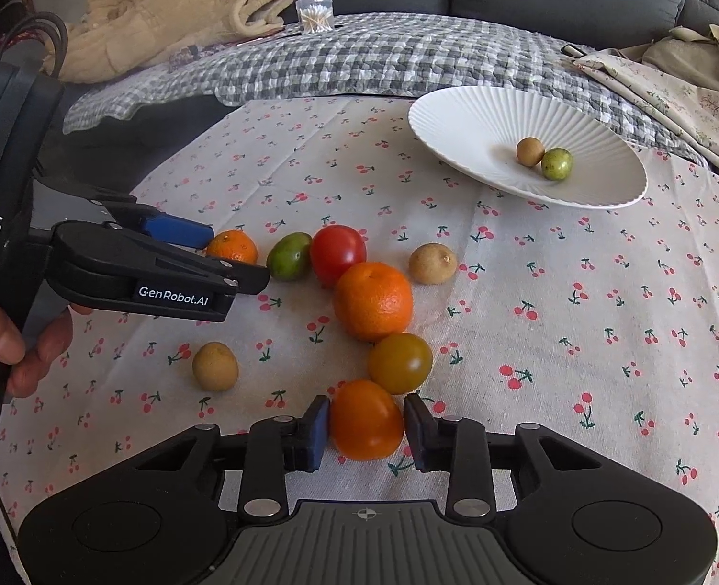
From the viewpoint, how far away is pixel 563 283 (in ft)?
0.673

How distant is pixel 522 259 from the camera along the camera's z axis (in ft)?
0.730

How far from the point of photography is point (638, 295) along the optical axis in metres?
0.190

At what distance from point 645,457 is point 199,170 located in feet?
1.528

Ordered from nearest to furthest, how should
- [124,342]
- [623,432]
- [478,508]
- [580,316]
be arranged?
[478,508]
[623,432]
[580,316]
[124,342]

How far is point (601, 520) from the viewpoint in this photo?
0.139 feet

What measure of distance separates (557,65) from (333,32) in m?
0.391

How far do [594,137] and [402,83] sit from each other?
24.6 cm

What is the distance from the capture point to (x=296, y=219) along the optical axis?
279 millimetres

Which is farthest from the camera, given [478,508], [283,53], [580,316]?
[283,53]

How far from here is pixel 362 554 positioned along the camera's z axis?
0.044m

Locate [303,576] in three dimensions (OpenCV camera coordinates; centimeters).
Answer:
(-0.8, 4.0, 3.9)

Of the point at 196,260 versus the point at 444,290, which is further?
the point at 444,290

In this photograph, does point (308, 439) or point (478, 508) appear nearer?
point (478, 508)

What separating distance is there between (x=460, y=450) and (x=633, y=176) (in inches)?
11.45

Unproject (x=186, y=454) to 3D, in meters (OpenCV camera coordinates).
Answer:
(-0.044, 0.040, 0.076)

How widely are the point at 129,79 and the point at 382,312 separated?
120.5cm

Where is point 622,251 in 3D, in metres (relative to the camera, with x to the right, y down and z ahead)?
(0.200, -0.035, 0.218)

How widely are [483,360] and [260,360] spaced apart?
125 mm

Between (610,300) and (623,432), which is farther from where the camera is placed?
(610,300)

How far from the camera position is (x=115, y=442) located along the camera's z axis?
172 mm

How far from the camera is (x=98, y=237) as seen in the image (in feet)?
0.385

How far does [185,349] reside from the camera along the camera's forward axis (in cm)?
21.1
